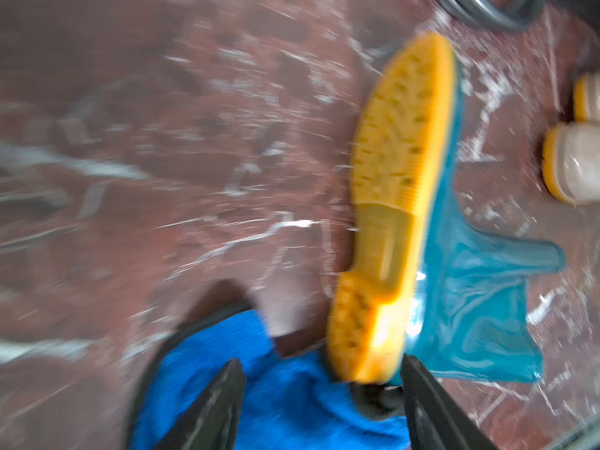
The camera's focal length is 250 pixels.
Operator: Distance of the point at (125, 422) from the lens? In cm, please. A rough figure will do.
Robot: About 17 cm from the camera.
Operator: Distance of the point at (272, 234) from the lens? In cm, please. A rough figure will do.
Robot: About 20 cm from the camera.
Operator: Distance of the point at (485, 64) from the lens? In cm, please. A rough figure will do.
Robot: About 27 cm from the camera.
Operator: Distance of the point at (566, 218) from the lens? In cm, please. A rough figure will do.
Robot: About 32 cm from the camera.
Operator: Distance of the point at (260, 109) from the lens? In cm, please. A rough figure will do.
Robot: About 19 cm from the camera.
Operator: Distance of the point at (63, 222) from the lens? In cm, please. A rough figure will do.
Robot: About 16 cm from the camera.
